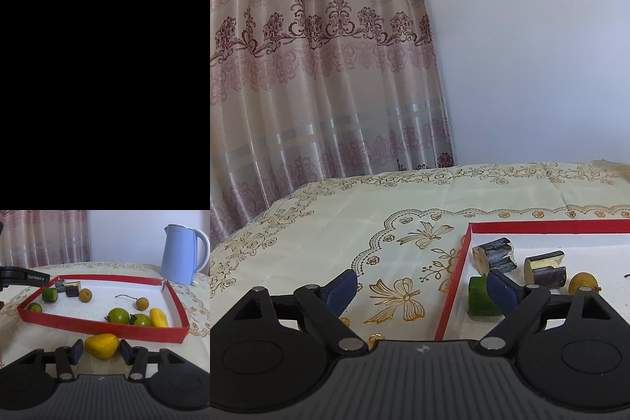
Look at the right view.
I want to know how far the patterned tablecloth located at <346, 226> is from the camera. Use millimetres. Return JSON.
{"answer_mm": 397}

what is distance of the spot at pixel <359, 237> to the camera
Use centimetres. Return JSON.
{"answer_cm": 35.8}

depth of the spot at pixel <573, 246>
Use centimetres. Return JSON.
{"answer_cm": 24.0}

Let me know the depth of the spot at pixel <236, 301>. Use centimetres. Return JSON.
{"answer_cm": 24.7}

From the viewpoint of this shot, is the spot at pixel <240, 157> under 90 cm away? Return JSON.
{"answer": true}

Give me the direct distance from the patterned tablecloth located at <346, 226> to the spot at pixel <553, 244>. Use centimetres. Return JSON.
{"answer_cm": 31.5}

